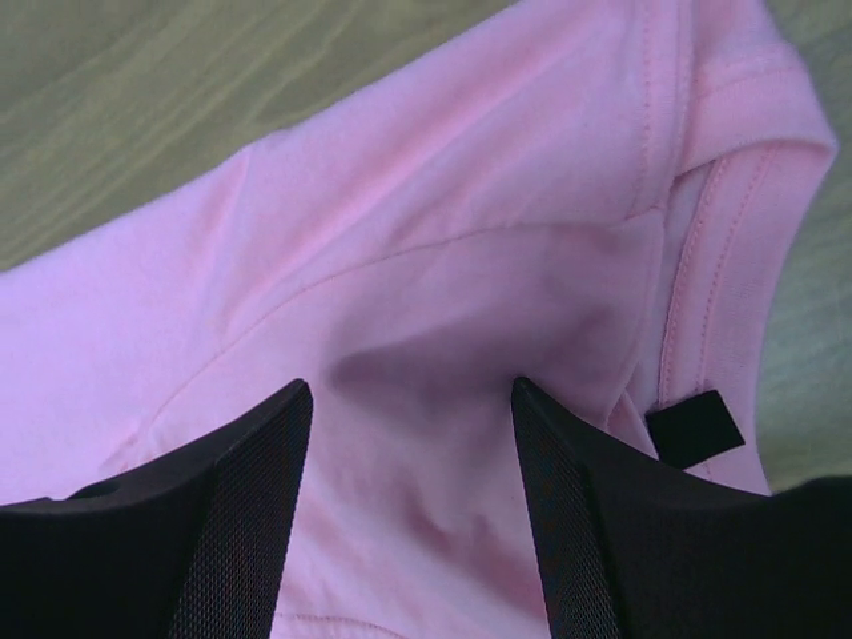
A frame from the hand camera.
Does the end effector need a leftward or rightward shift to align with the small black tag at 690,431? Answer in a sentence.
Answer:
The side of the gripper that the small black tag at 690,431 is on is the right.
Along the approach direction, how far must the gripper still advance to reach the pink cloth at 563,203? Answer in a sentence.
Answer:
The fingertips would draw even with the pink cloth at 563,203 after a forward move of 2.6 centimeters.
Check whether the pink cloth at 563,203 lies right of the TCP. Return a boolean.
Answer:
True
